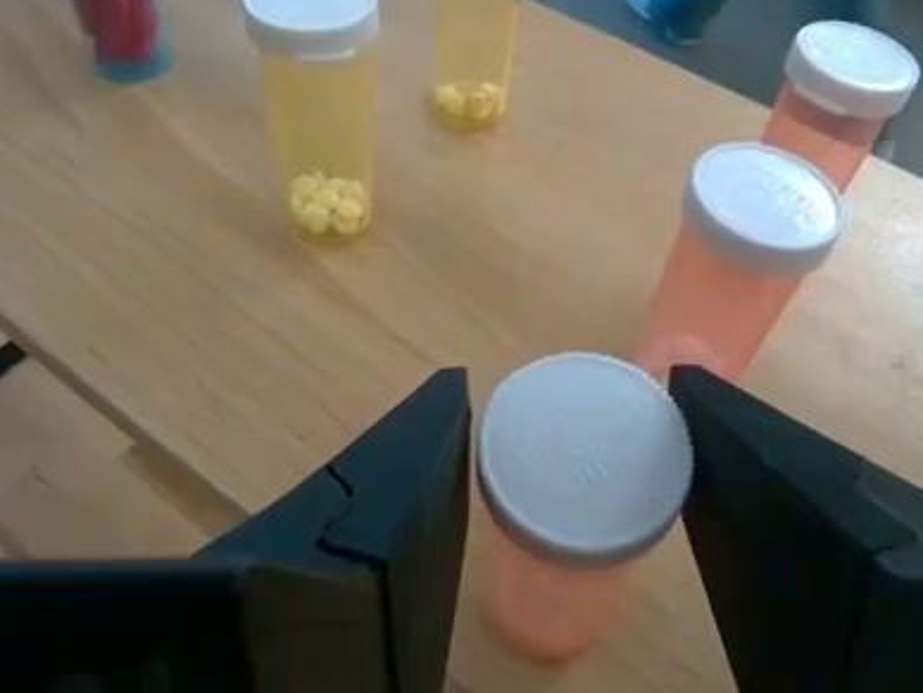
Query: How far away is the pale red bottle seen at 569,527 from the hand's fingertips? Roughly is fine.
Result: 1 inch
